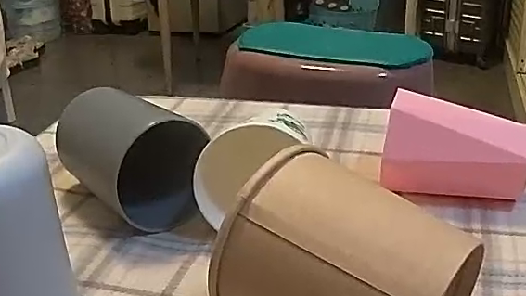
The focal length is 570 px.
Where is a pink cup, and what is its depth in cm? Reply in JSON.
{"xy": [455, 146], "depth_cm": 34.5}
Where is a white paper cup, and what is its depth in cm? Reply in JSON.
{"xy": [233, 160], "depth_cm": 31.5}
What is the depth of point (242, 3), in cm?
280.4
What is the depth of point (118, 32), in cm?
286.9
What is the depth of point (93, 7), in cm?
285.1
